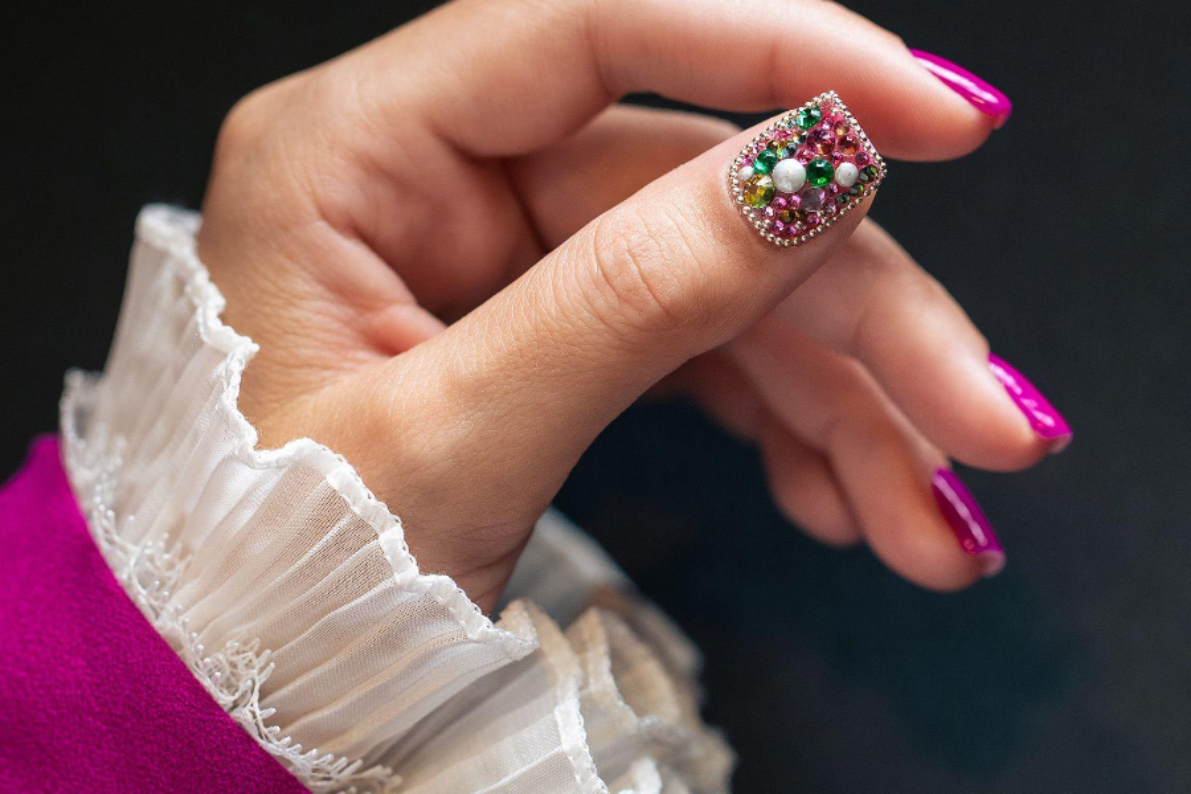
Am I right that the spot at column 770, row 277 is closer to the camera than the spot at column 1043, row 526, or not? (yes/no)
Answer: Yes.
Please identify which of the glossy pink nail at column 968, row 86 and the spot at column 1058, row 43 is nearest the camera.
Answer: The glossy pink nail at column 968, row 86.
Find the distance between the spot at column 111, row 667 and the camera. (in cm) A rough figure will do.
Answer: 15 cm.
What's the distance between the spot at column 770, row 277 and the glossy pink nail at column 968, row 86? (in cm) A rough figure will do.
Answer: 4 cm.
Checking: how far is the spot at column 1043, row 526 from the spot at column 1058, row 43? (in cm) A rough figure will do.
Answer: 6 cm.
